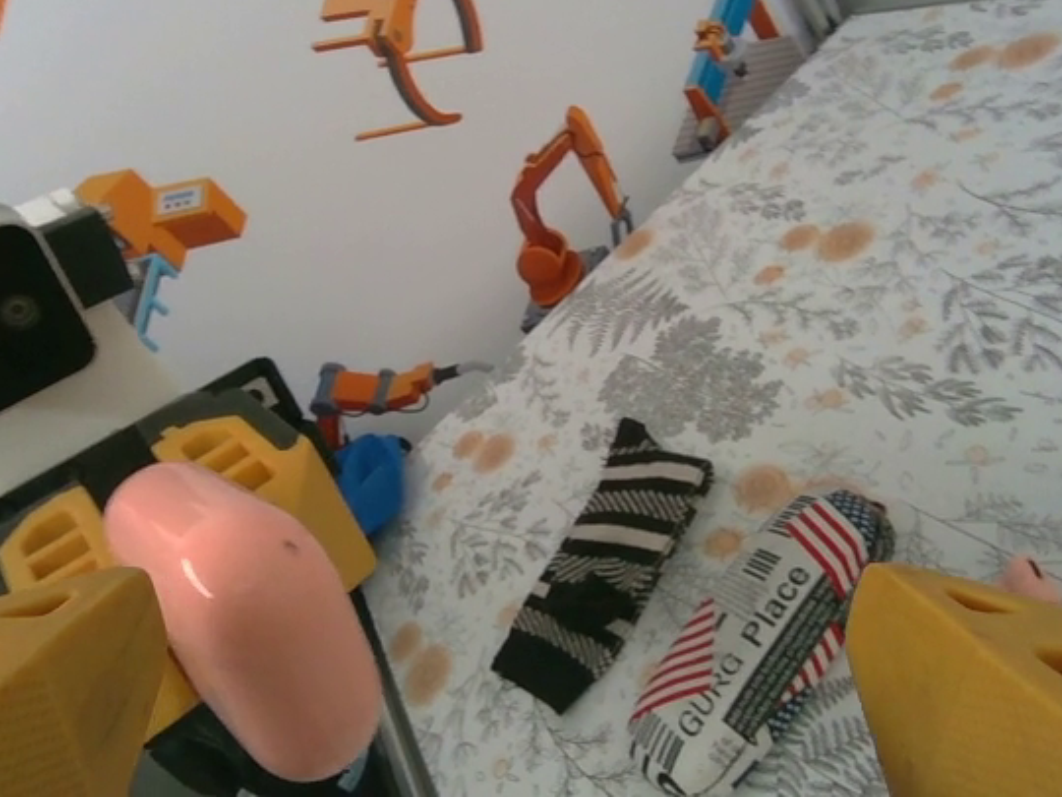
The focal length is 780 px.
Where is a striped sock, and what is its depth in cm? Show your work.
Pixel: (606, 561)
Opposite edges: (536, 697), (667, 450)
Size in pixels = √((667 − 536)² + (697 − 450)²) = 280 px
True size ≈ 16.2 cm
Distance from the camera = focal length × true size ÷ size in pixels = 780 × 16.2 ÷ 280 = 45.1 cm
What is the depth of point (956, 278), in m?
0.455
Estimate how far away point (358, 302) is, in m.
0.743
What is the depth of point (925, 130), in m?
0.573
